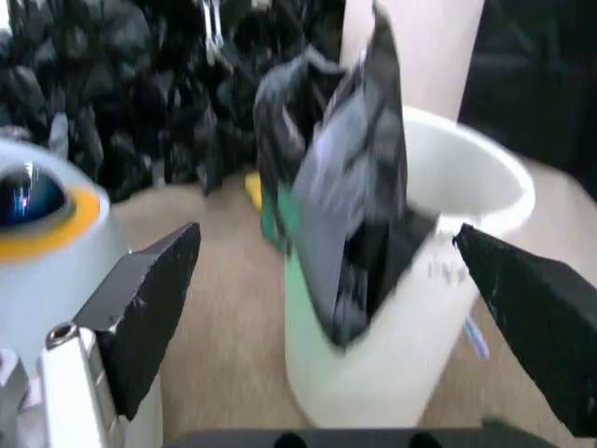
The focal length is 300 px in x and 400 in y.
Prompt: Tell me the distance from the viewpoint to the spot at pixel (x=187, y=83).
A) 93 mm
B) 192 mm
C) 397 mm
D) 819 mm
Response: D) 819 mm

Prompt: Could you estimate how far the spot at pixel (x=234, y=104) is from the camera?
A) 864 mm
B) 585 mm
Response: A) 864 mm

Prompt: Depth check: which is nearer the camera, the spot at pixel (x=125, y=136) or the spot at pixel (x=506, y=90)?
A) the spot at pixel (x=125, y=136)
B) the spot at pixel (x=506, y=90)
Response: B) the spot at pixel (x=506, y=90)

